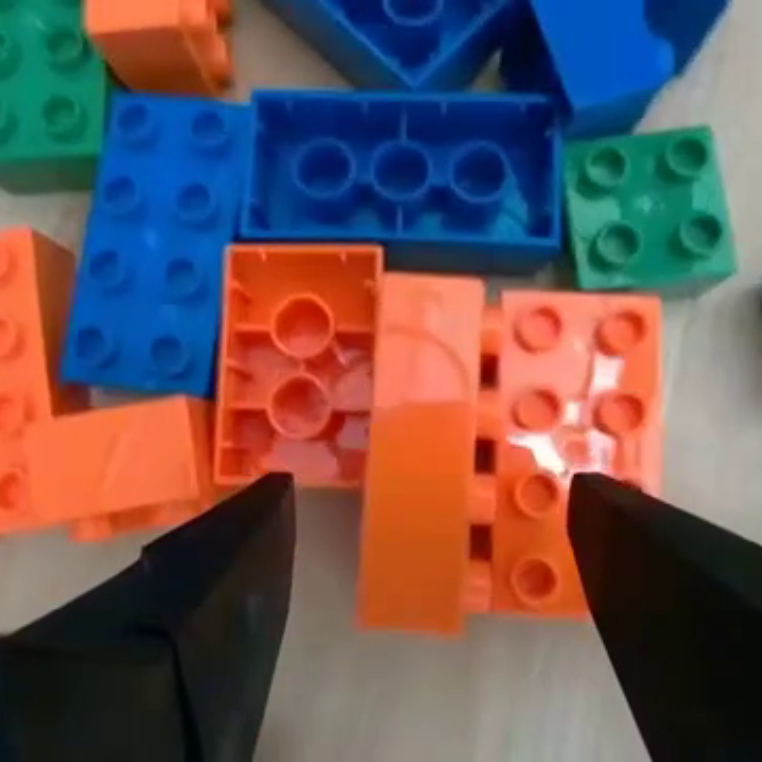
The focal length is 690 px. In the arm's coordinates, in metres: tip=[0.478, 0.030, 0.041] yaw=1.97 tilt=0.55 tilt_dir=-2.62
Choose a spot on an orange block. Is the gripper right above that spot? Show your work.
Orange block: at (418, 449)
Going straight down, the gripper lands at: (437, 502)
Offset right in the picture ≈ -0.004 m
Offset up in the picture ≈ 0.009 m
Picture right, in the arm's axes = (cos(yaw), sin(yaw)) = (cos(1.97), sin(1.97)) = (-0.389, 0.921)
Picture up, in the arm's axes = (-sin(yaw), cos(yaw)) = (-0.921, -0.389)
Move = offset right × picture right + offset up × picture up = -0.004 × (-0.389, 0.921) + 0.009 × (-0.921, -0.389) = (-0.007, -0.007) m
Target = tip + move = (0.478, 0.030) + (-0.007, -0.007) = (0.471, 0.023) m
Distance to move = √((-0.007)² + (-0.007)²) = 0.010 m
Lined up (within 0.02 m)? 0.010 < 0.02, so yes
